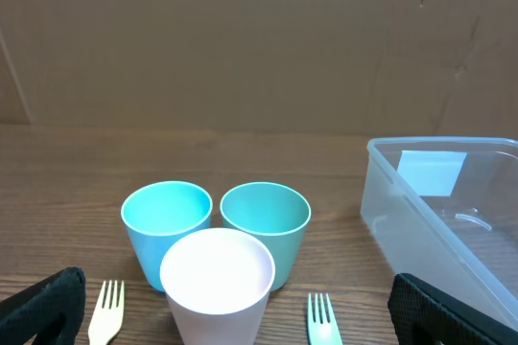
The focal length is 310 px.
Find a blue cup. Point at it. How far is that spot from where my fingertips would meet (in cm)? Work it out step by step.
Where the fingertips would meet: at (237, 283), depth ≈ 9.5 cm
Blue cup: at (167, 209), depth ≈ 30.2 cm
Ahead = object depth - fingertip depth = 30.2 - 9.5 = 20.7 cm
Right of the fingertips ≈ -6.9 cm
Down from the fingertips ≈ 0.1 cm
Straight-line distance = √(ahead² + right² + down²) = √(20.7² + (-6.9)² + 0.1²) = 21.8 cm
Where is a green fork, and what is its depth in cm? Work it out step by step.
Pixel: (322, 330)
Edges: (308, 320), (334, 318)
Apparent size = √((334 - 308)² + (320 - 318)²) = 26 px
Real size ≈ 2.3 cm
Distance from the camera = focal length · real size / apparent size = 310 · 2.3 / 26 = 27.4 cm
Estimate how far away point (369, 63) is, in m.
0.545
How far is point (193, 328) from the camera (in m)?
0.193
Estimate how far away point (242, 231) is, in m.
0.242
